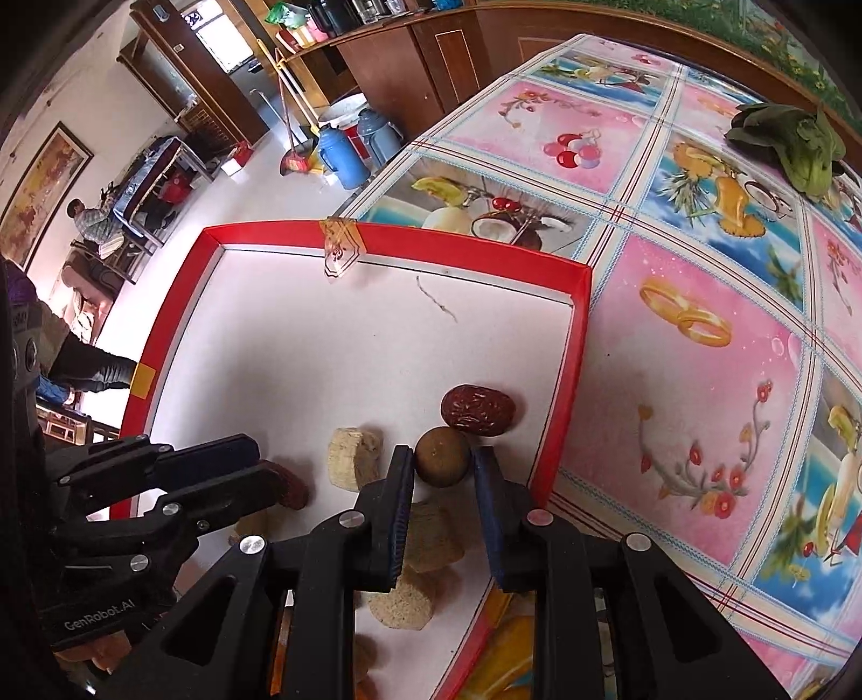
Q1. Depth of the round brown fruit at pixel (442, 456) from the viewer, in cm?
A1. 11cm, roughly.

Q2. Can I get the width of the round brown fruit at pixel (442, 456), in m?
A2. About 0.02m across.

